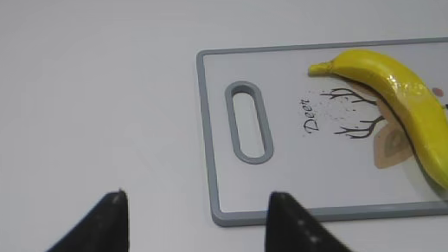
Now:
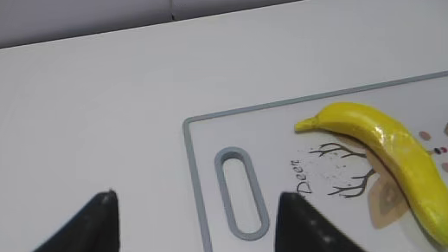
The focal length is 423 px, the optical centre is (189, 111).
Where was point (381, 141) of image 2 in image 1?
[395, 88]
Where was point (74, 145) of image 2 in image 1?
[86, 63]
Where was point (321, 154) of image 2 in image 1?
[332, 97]
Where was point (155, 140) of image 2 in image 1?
[167, 68]
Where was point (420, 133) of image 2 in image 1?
[434, 89]
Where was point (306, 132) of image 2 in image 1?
[319, 77]
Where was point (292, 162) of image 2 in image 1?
[302, 101]
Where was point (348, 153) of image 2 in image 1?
[359, 99]
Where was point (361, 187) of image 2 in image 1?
[369, 130]
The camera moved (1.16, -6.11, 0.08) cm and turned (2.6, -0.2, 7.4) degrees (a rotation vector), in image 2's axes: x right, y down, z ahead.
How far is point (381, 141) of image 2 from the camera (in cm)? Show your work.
In image 1: (395, 88)
Lens distortion: small
Without the rotation = (395, 88) rotated by (-2.6, 0.2, -7.4) degrees = (393, 81)
Parallax in y = 81 - 141 = -60 px
Pixels from centre = 81 - 111 = -30 px
Depth = (focal length × move down - pixels from centre × move ahead) / parallax = (423 × (-6.11) - (-30) × 0.08) / (-60) = (-2584.53 - (-2.4)) / (-60) = -2582.13 / (-60) = 43.0 cm
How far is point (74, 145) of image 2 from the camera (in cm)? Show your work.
In image 1: (86, 63)
Lens distortion: small
Without the rotation = (86, 63) rotated by (-2.6, 0.2, -7.4) degrees = (84, 96)
Parallax in y = 96 - 145 = -49 px
Pixels from centre = 96 - 111 = -15 px
Depth = (focal length × move down - pixels from centre × move ahead) / parallax = (423 × (-6.11) - (-15) × 0.08) / (-49) = (-2584.53 - (-1.2)) / (-49) = -2583.33 / (-49) = 52.7 cm
